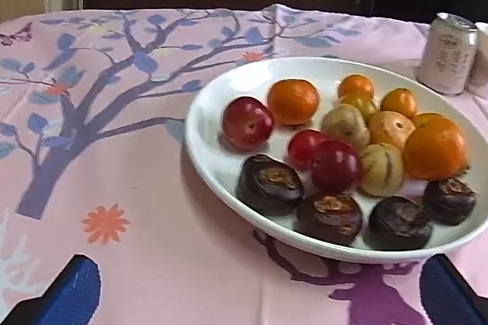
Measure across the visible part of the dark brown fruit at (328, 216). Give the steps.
Actual span: about 4.1 cm
Edges: (296, 210), (362, 223)
Span in pixels = sqrt((362 - 296)^2 + (223 - 210)^2) = 67 px
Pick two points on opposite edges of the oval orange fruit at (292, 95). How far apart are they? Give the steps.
Actual span: about 3.9 cm
Edges: (292, 79), (292, 125)
Span in pixels = 125 - 79 = 46 px
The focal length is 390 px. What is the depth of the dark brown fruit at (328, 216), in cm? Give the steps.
Distance = focal length * actual span / span in pixels = 390 * 4.1 / 67 = 23.9 cm
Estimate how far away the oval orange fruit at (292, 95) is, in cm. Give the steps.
Distance = focal length * actual span / span in pixels = 390 * 3.9 / 46 = 33.1 cm
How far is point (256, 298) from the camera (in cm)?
21.4
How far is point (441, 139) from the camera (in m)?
0.25
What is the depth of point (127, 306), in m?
0.20
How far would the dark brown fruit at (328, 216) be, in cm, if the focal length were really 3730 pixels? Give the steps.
Distance = focal length * actual span / span in pixels = 3730 * 4.1 / 67 = 228.3 cm
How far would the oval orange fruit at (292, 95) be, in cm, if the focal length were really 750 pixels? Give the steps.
Distance = focal length * actual span / span in pixels = 750 * 3.9 / 46 = 63.6 cm
